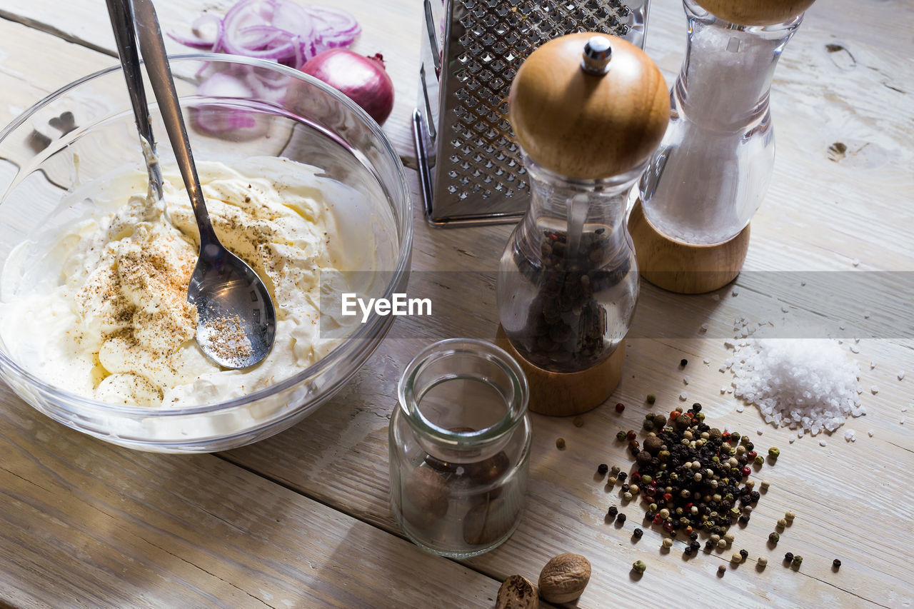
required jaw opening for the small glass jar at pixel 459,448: 6 centimeters
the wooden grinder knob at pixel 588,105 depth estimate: 47 centimeters
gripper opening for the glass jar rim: 6 centimeters
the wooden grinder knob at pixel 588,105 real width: 6 centimeters
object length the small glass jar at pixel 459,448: 10 centimeters
